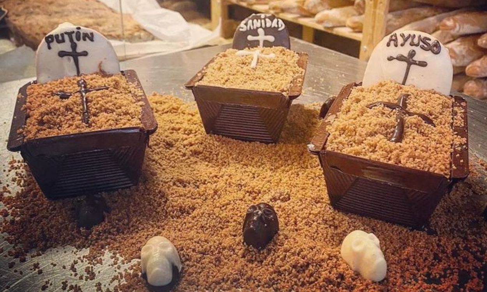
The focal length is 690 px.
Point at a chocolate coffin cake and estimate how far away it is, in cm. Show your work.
Pixel: (394, 141)
Endpoints: (365, 215), (432, 39)
Apparent size = sqrt((432 - 365)**2 + (215 - 39)**2) = 188 px
True size ~ 13.9 cm
Depth = focal length * true size / apparent size = 690 * 13.9 / 188 = 51.0 cm
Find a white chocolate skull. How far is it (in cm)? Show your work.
Pixel: (364, 255)
Endpoints: (348, 233), (382, 278)
Apparent size = sqrt((382 - 348)**2 + (278 - 233)**2) = 56 px
True size ~ 3.8 cm
Depth = focal length * true size / apparent size = 690 * 3.8 / 56 = 46.8 cm
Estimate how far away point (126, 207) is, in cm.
53.4
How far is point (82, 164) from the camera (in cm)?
53.1
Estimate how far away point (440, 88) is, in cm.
57.4
